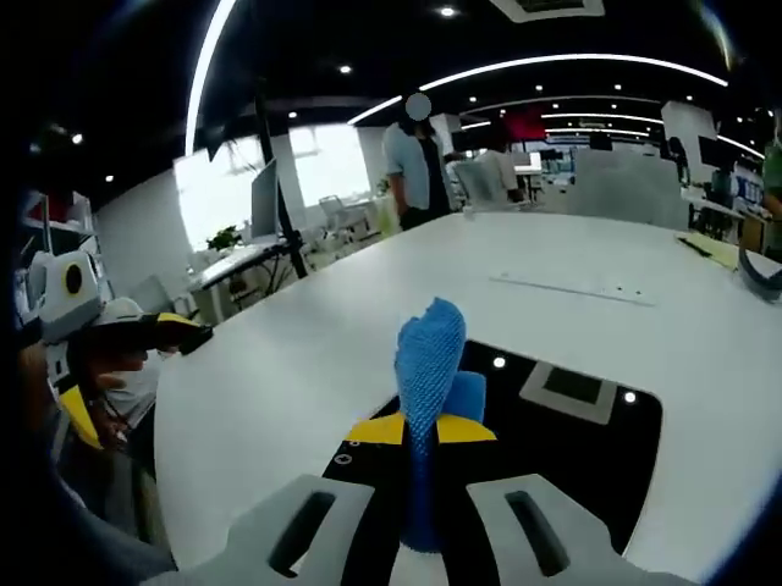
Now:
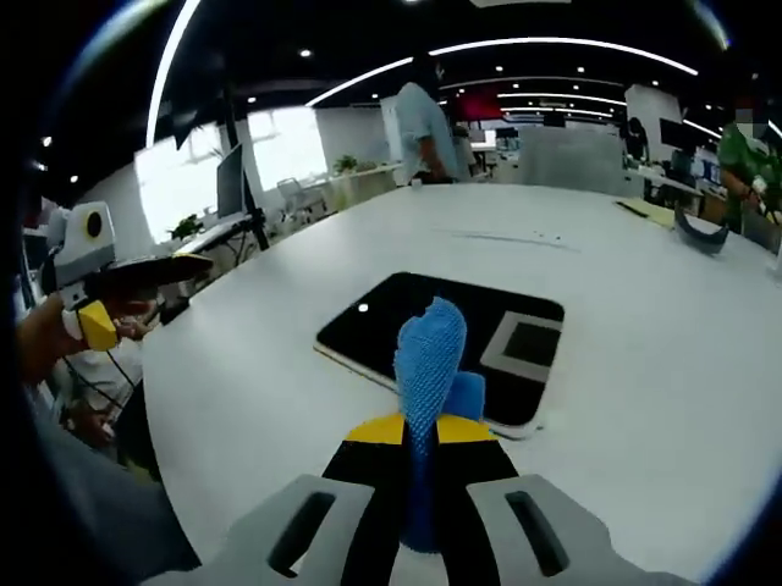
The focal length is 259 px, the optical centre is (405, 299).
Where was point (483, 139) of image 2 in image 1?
[528, 162]
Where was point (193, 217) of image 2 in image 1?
[231, 229]
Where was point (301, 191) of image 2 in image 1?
[343, 209]
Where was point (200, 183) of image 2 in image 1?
[240, 195]
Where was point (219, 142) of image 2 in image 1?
[260, 155]
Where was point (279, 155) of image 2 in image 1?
[321, 172]
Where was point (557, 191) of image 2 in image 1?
[617, 223]
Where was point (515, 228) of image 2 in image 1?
[588, 277]
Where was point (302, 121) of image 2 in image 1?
[344, 138]
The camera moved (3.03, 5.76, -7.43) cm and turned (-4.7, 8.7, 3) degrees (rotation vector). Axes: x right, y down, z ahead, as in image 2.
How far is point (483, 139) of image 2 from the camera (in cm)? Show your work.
Match in image 1: (528, 162)
Lens distortion: too large to triangulate
Depth by eye ≈ 243.4 cm
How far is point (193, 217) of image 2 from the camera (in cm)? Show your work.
Match in image 1: (231, 229)
Lens distortion: too large to triangulate
Depth by eye ≈ 192.2 cm
